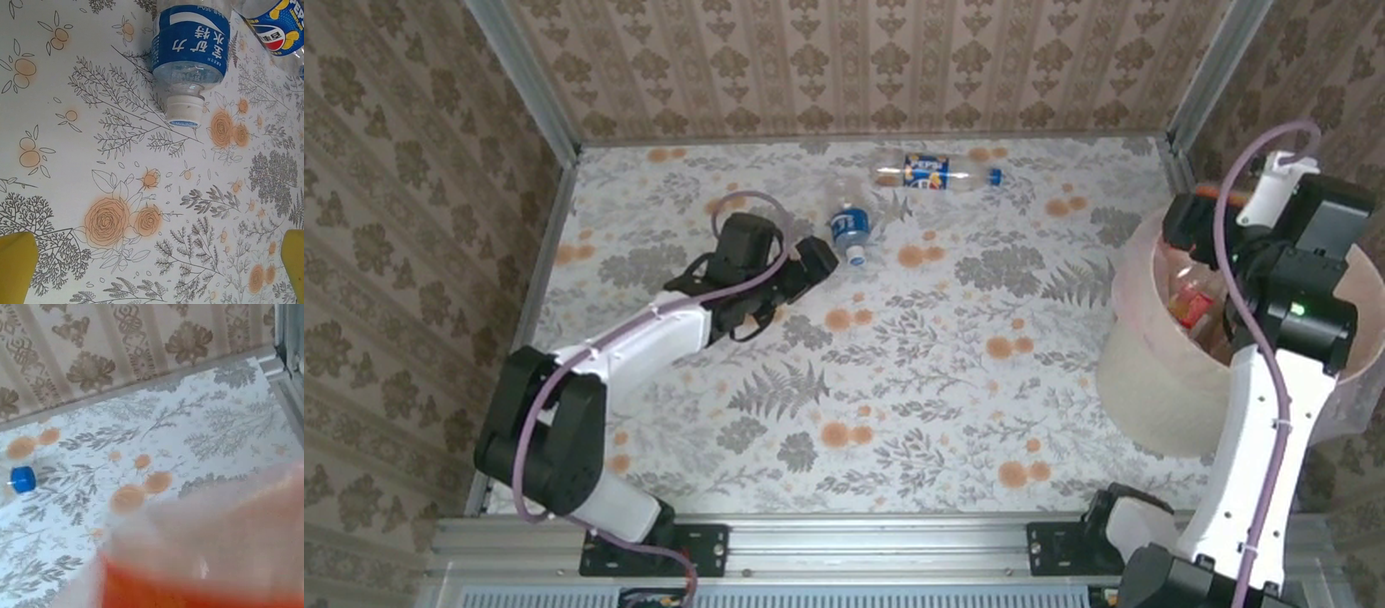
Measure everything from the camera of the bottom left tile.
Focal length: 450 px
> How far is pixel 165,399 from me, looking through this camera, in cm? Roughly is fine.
around 61cm
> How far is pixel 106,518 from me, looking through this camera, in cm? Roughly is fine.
around 52cm
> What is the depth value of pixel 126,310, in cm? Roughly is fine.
around 58cm
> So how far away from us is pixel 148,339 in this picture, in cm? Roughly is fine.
around 62cm
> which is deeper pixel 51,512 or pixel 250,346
pixel 250,346
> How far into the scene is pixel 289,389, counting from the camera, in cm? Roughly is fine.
around 58cm
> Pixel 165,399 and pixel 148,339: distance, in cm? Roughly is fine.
around 8cm
